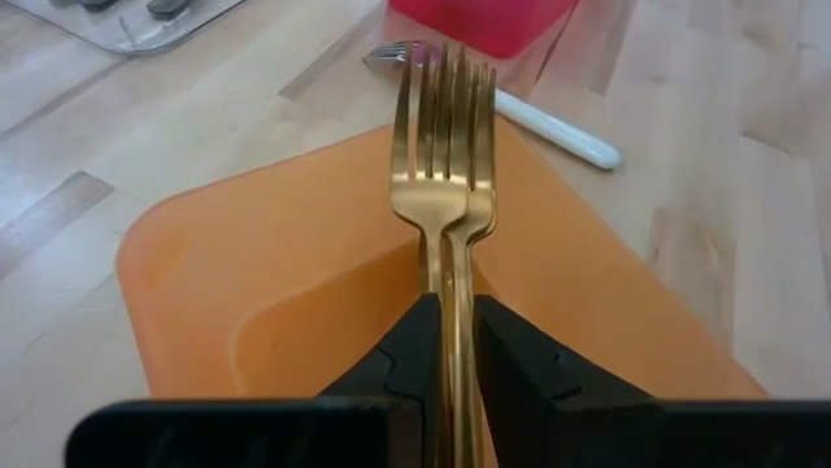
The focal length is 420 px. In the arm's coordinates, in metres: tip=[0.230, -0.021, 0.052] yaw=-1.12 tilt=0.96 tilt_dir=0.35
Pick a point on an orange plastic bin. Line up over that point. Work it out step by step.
Orange plastic bin: at (260, 299)
Where the gripper would land: (422, 381)
Offset right in the picture: about -0.067 m
Offset up in the picture: about 0.030 m
Picture right, in the arm's axes = (cos(yaw), sin(yaw)) = (cos(-1.12), sin(-1.12)) = (0.436, -0.900)
Picture up, in the arm's axes = (-sin(yaw), cos(yaw)) = (0.900, 0.436)
Move = offset right * picture right + offset up * picture up = -0.067 * (0.436, -0.900) + 0.030 * (0.900, 0.436) = (-0.002, 0.073) m
Target = tip + move = (0.230, -0.021) + (-0.002, 0.073) = (0.228, 0.052) m
Length of the move = sqrt((-0.002)^2 + 0.073^2) = 0.073 m
Already lined up (within 0.02 m)? 0.073 >= 0.02, so no
